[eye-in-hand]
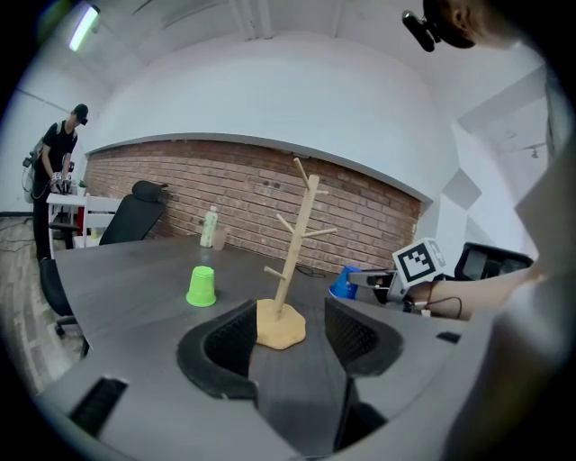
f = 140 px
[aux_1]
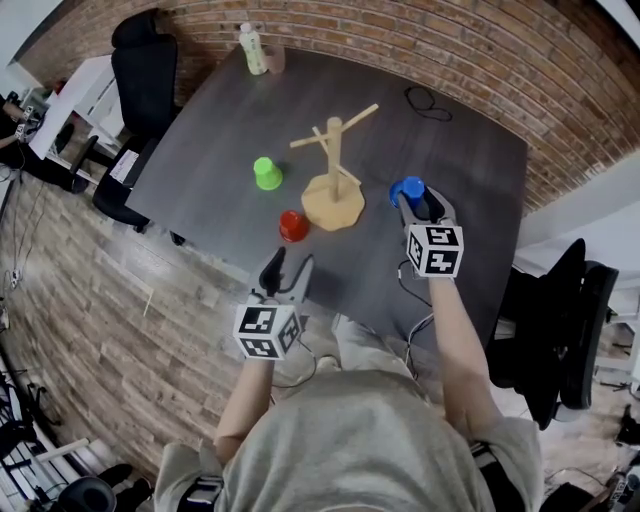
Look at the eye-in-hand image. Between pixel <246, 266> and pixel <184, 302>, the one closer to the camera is pixel <184, 302>.
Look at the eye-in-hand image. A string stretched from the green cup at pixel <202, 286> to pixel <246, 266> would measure 12.7 inches.
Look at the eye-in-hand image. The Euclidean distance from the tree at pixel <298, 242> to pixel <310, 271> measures 21.6 inches.
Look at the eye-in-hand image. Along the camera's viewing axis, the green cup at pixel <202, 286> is 10.4 inches out.
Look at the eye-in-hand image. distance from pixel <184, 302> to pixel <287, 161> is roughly 34.4 inches
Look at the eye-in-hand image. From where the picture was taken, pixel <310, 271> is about 30.0 inches away.
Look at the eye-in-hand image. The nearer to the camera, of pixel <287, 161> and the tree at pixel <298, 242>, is the tree at pixel <298, 242>.
